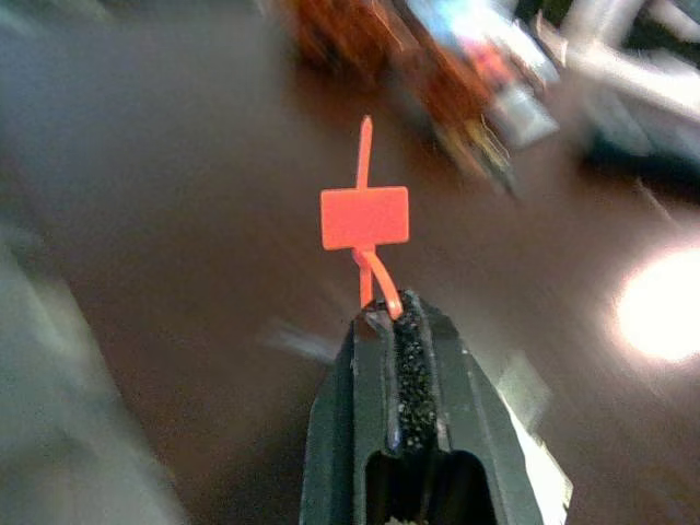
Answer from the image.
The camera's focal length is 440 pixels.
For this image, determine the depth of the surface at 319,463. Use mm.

68 millimeters

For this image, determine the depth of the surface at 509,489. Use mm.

63 millimeters

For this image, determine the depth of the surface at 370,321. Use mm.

91 millimeters

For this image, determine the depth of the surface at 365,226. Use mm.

117 millimeters

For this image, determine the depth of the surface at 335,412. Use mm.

75 millimeters

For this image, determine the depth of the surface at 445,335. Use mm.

88 millimeters

